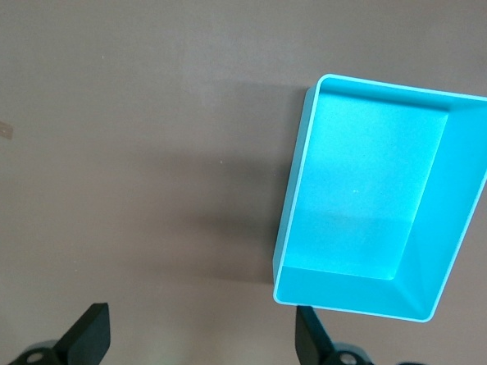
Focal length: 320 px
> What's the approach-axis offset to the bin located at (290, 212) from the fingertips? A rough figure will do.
approximately 27 cm
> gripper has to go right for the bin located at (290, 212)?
yes
